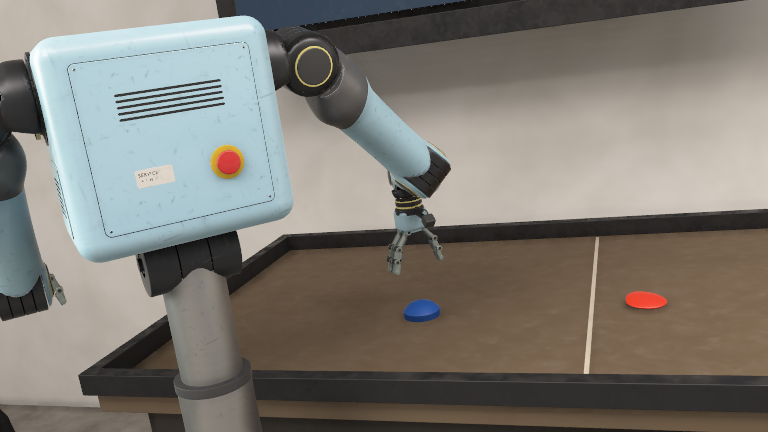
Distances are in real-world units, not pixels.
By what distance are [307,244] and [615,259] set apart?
1044 millimetres

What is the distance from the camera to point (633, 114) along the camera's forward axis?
92.71 inches

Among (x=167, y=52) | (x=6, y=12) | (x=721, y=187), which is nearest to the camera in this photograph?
(x=167, y=52)

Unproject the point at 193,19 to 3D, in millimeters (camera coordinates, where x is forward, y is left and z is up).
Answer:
(2716, 704, 726)

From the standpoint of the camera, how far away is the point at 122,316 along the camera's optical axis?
125.31 inches

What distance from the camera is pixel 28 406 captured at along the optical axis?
347.7 cm

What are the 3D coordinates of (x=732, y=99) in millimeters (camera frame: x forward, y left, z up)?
(2259, -1071, 358)

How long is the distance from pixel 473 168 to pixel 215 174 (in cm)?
163.0

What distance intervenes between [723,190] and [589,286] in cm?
78.8

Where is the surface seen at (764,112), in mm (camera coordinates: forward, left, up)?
(2243, -1161, 316)

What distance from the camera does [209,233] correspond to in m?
1.041

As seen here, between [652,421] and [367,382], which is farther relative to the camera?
[367,382]

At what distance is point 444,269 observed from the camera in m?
2.135

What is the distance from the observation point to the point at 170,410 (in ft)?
5.202

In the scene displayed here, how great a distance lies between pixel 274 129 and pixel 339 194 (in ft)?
5.492

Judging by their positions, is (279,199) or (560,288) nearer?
(279,199)

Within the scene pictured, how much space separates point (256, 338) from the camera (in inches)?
71.33

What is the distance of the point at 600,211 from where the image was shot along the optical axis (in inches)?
97.10

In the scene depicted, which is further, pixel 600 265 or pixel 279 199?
pixel 600 265

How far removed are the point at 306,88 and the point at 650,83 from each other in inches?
59.93

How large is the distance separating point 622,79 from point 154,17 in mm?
1703

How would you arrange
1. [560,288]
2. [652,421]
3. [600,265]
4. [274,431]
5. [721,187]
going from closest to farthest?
[652,421] < [274,431] < [560,288] < [600,265] < [721,187]

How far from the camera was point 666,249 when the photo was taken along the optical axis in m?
2.041
